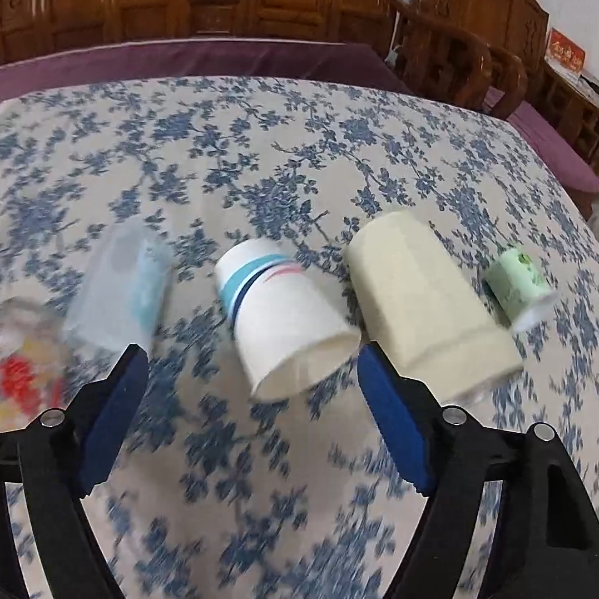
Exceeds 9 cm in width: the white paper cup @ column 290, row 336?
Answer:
no
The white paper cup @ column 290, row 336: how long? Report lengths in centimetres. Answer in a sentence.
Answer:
At its longest, the white paper cup @ column 290, row 336 measures roughly 10.1 cm.
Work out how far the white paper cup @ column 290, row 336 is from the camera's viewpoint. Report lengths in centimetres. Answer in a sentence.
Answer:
From the viewpoint of this photo, the white paper cup @ column 290, row 336 is 16.6 cm away.
